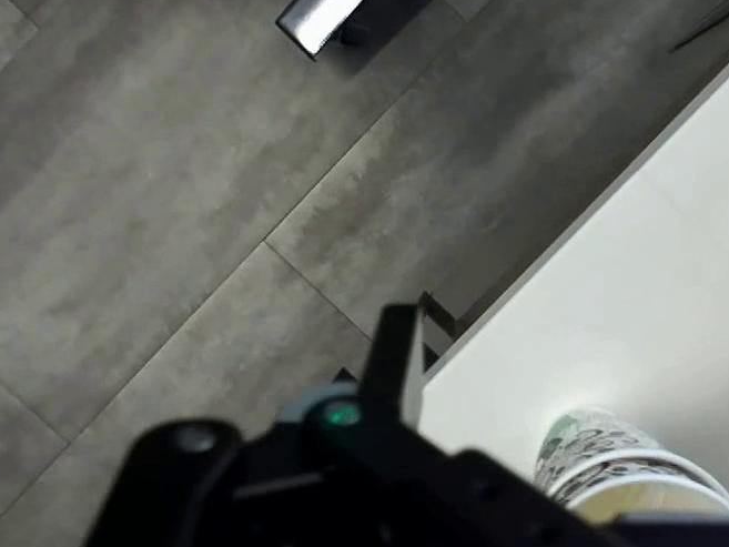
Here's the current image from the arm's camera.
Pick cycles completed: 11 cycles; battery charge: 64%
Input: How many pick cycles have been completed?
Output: 11 cycles
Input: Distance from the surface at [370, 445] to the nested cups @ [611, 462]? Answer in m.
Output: About 0.223 meters
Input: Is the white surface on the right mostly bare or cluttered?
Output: mostly bare
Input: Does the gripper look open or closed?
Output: open
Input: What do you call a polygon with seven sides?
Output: a heptagon
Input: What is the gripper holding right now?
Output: nothing visible
